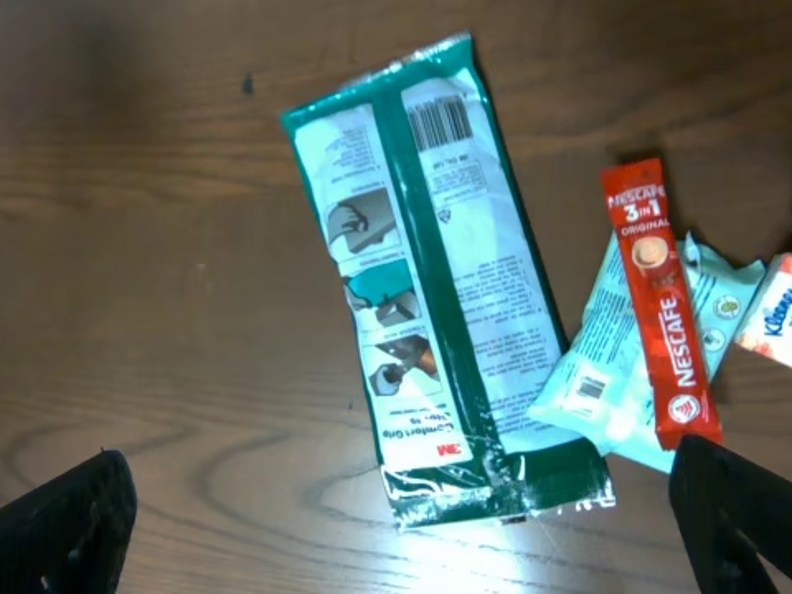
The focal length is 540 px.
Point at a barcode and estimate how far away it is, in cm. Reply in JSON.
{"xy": [439, 124], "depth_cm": 33.9}
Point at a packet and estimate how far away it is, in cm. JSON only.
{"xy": [400, 147], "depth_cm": 34.3}
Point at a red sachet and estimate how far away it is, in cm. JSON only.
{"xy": [637, 205], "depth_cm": 28.9}
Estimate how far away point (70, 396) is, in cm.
45.5
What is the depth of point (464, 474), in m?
0.333
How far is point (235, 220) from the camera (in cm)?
40.6
